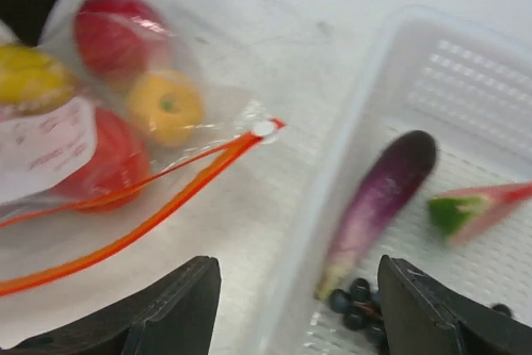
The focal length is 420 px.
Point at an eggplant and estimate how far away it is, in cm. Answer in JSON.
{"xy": [406, 161], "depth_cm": 34.3}
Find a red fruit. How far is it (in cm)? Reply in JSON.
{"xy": [123, 38], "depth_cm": 32.0}
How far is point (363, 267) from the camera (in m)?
0.349
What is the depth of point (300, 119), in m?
0.395
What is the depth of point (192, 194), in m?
0.325
